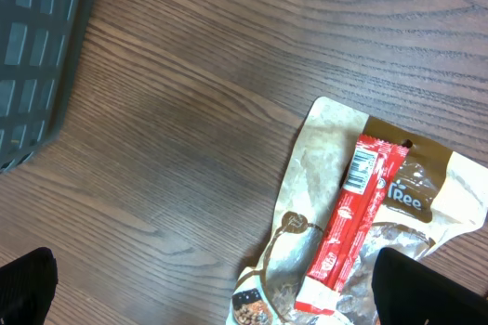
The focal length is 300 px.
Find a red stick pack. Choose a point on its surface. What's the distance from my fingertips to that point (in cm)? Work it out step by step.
Where the fingertips would meet: at (206, 265), depth: about 9.5 cm
Red stick pack: at (378, 157), depth: about 21.7 cm
Forward = object depth - fingertip depth = 21.7 - 9.5 = 12.2 cm
Right of the fingertips: about 12.4 cm
Down from the fingertips: about -3.5 cm
Total distance = sqrt(forward^2 + right^2 + down^2) = sqrt(12.2^2 + 12.4^2 + (-3.5)^2) = 17.7 cm
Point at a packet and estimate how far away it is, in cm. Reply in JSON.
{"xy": [434, 207], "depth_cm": 23.0}
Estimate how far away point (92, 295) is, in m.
0.345
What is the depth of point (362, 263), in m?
0.087
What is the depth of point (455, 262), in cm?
25.8
